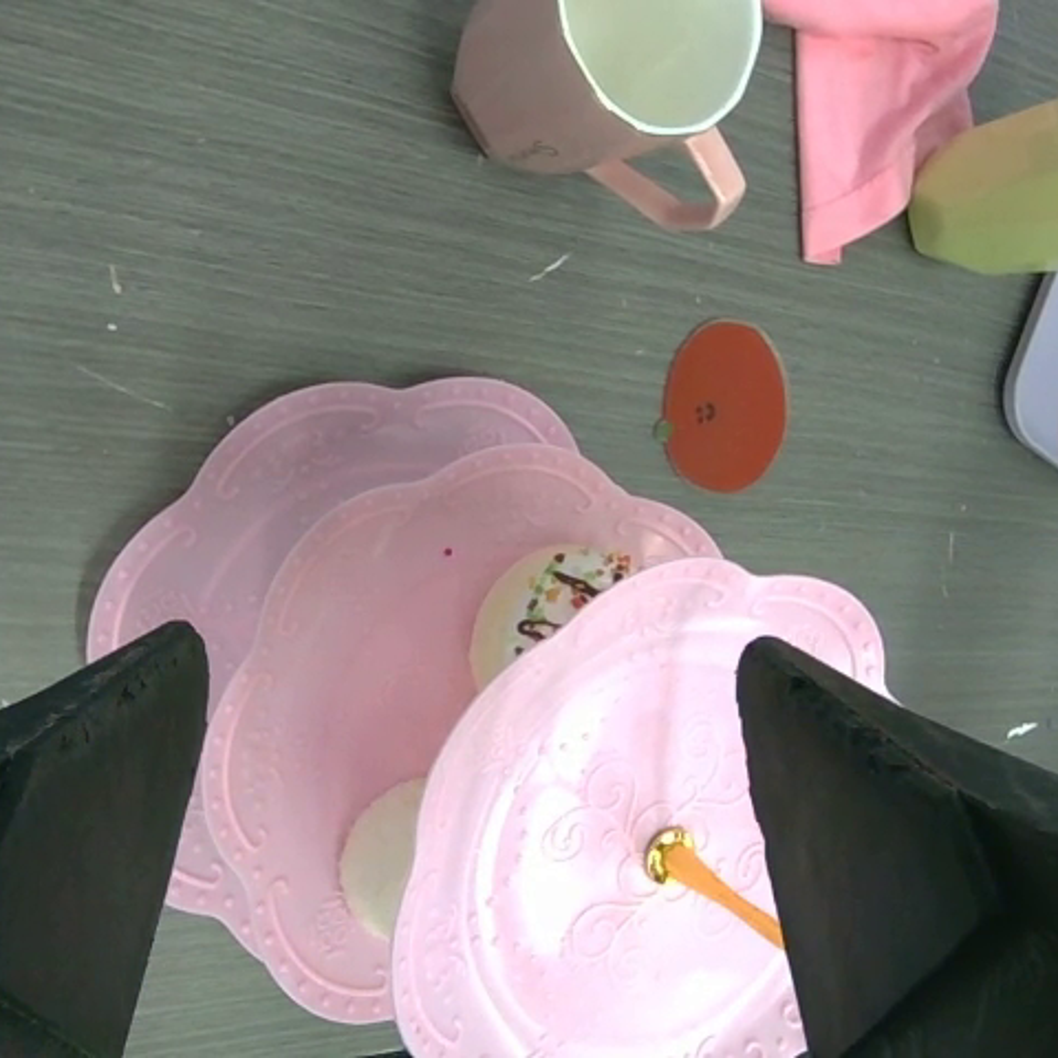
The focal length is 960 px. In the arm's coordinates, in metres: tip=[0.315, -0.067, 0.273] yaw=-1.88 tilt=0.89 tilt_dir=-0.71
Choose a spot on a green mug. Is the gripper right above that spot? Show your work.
Green mug: at (1056, 188)
Spot straight below the gripper: (197, 538)
Error right in the image ≈ 0.367 m
Error up in the image ≈ 0.156 m
Image right, in the arm's axes = (cos(yaw), sin(yaw)) = (cos(-1.88), sin(-1.88)) = (-0.304, -0.953)
Image up, in the arm's axes = (-sin(yaw), cos(yaw)) = (0.953, -0.304)
Move = error right * image right + error up * image up = 0.367 * (-0.304, -0.953) + 0.156 * (0.953, -0.304) = (0.037, -0.397) m
Target = tip + move = (0.315, -0.067) + (0.037, -0.397) = (0.352, -0.464) m
Distance to move = sqrt(0.037^2 + (-0.397)^2) = 0.399 m
Lined up (within 0.02 m)? 0.399 >= 0.02, so no
